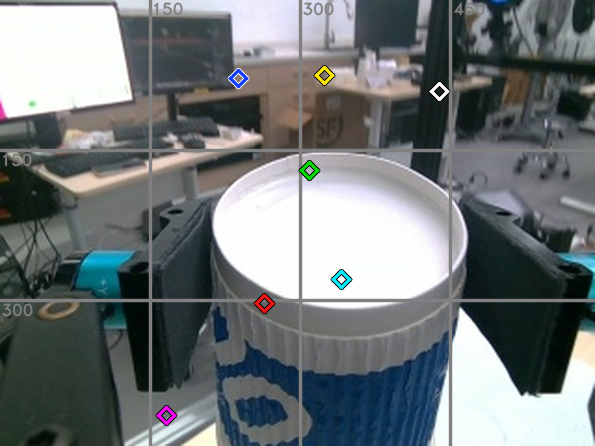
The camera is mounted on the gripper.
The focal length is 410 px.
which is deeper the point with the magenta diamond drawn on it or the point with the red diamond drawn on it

the point with the magenta diamond drawn on it

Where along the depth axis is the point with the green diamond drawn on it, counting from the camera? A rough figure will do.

approx. 119 millimeters

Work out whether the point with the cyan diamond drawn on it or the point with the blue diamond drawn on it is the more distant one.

the point with the blue diamond drawn on it

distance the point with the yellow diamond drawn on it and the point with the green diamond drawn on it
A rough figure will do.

approx. 3192 millimeters

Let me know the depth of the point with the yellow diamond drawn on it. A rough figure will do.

approx. 3100 millimeters

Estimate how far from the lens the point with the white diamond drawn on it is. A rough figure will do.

approx. 1343 millimeters

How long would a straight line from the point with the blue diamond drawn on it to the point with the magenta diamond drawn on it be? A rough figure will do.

approx. 2101 millimeters

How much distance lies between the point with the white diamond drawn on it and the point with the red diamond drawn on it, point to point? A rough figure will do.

approx. 1428 millimeters

